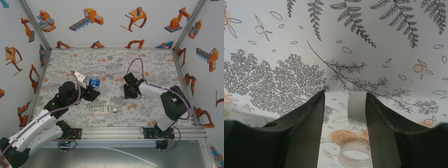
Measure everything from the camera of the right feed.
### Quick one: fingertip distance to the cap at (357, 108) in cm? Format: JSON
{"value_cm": 2.1}

